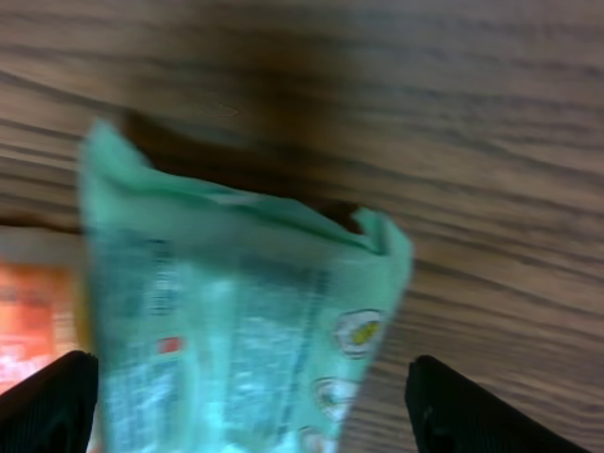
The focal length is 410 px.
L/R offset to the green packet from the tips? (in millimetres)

left 2

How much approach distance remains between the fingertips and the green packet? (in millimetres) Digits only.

9

